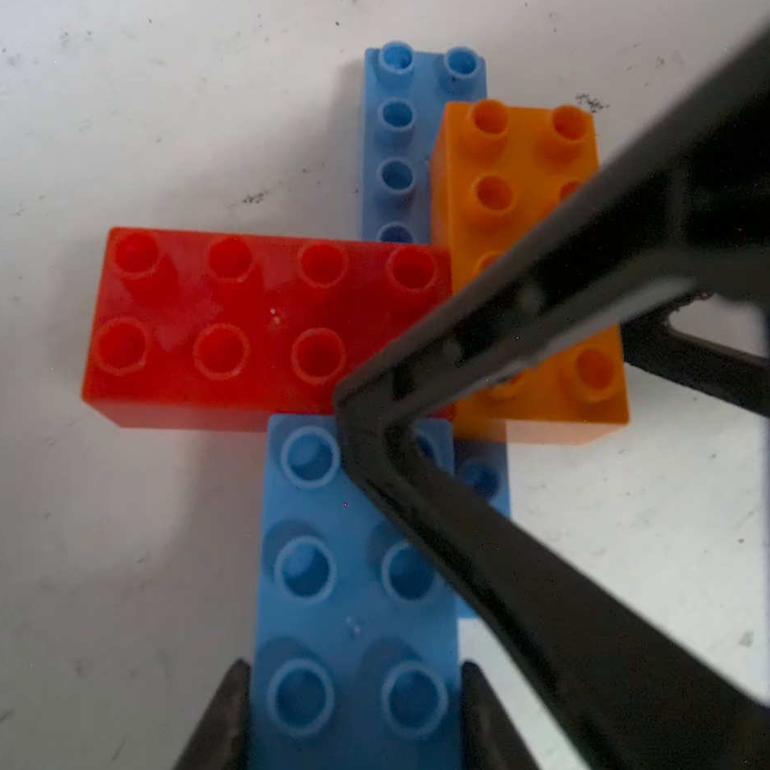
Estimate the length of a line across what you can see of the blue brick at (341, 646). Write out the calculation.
Real size ≈ 3.0 cm
Opposite edges: (256, 646), (457, 646)
Size in the image = 457 − 256 = 201 px
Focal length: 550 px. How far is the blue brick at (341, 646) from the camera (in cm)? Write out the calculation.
Depth = focal length × real size ÷ size in the image = 550 × 3.0 ÷ 201 = 8.2 cm
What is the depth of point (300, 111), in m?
0.156
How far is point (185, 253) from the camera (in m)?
0.107
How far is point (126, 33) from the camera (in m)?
0.160
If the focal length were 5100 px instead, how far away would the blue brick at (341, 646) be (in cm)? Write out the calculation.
Depth = focal length × real size ÷ size in the image = 5100 × 3.0 ÷ 201 = 76.1 cm
